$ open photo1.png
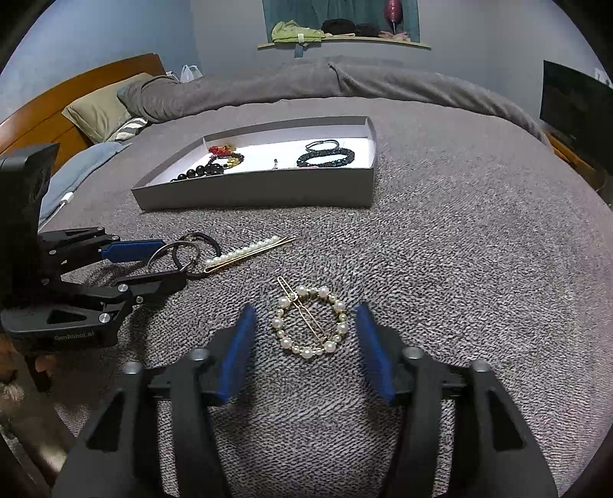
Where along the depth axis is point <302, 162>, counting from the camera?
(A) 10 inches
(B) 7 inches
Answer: A
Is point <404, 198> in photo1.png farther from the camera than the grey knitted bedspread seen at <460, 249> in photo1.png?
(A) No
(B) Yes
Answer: B
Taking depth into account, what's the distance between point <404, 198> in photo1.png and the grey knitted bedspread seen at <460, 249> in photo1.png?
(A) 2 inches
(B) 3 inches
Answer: B
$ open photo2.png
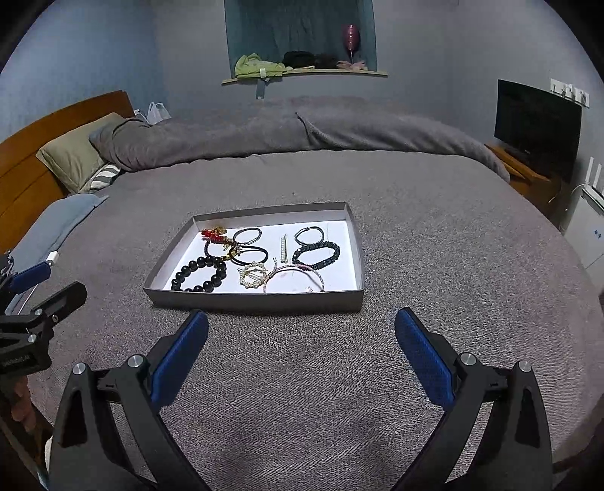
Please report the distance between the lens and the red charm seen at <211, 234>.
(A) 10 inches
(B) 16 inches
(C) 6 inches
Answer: B
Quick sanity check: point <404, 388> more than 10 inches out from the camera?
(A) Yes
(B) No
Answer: B
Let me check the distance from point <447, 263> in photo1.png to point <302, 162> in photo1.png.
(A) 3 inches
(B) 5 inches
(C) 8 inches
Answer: C
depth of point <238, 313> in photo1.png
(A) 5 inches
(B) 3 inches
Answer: A
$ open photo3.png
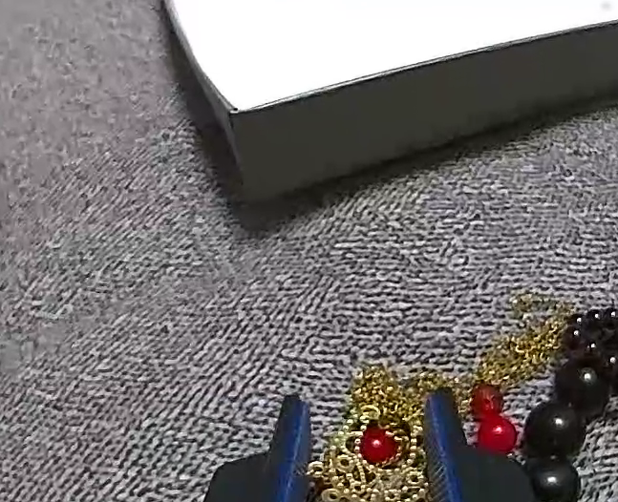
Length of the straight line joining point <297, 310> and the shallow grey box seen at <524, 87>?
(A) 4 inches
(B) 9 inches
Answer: A
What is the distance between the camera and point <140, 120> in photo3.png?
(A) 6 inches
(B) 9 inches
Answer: B
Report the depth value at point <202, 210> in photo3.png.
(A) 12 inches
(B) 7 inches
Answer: B
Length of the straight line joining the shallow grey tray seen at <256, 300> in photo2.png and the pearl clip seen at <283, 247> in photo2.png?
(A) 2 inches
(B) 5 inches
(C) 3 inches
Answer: B
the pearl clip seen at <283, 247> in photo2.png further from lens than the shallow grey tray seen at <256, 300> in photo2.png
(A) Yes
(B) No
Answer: A
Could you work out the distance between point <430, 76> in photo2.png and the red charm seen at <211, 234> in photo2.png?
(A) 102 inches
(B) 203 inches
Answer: A
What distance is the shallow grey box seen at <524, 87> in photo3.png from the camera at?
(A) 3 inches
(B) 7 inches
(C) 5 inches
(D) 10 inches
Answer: B
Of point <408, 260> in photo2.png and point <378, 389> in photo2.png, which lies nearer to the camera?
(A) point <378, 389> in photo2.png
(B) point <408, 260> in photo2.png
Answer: A
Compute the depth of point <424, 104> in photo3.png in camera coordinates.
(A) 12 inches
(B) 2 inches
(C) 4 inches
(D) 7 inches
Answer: D
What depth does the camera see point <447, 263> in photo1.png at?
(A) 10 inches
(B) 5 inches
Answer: B
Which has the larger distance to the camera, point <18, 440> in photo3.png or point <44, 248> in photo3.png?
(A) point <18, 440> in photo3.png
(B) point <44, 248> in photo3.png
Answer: B
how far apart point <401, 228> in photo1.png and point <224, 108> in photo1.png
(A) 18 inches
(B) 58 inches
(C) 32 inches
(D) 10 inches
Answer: C
